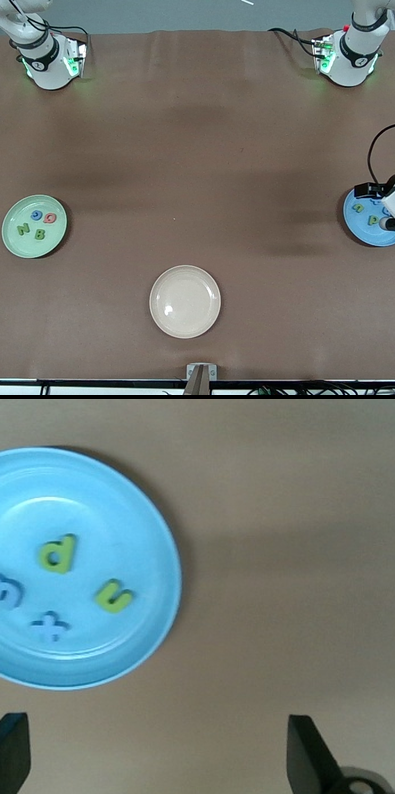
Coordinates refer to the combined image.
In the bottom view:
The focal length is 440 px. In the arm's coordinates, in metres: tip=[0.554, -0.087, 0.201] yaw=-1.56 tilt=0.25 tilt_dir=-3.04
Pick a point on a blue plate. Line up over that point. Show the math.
Blue plate: at (49, 594)
Going straight down, the gripper lands at: (165, 572)
Error right in the image ≈ -0.097 m
Error up in the image ≈ -0.021 m
Image right, in the arm's axes = (cos(yaw), sin(yaw)) = (cos(-1.56), sin(-1.56)) = (0.011, -1.000)
Image up, in the arm's axes = (-sin(yaw), cos(yaw)) = (1.000, 0.011)
Move = error right × image right + error up × image up = -0.097 × (0.011, -1.000) + (-0.021) × (1.000, 0.011) = (-0.022, 0.097) m
Goal = tip + move = (0.554, -0.087) + (-0.022, 0.097) = (0.532, 0.010) m
Length of the move = √((-0.022)² + 0.097²) = 0.099 m
Lined up to begin with (within 0.02 m)? 0.099 ≥ 0.02, so no
